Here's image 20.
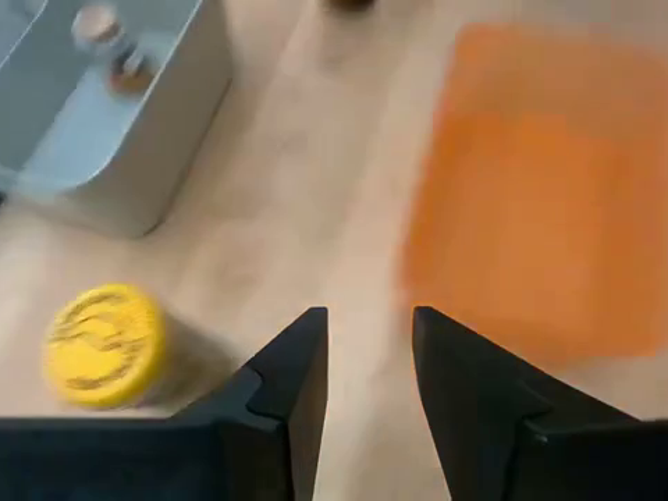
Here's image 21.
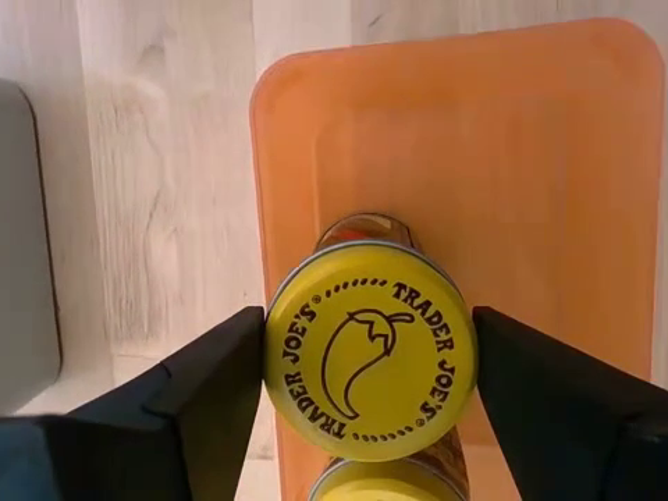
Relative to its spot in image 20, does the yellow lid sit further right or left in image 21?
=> right
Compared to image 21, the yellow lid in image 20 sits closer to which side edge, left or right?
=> left
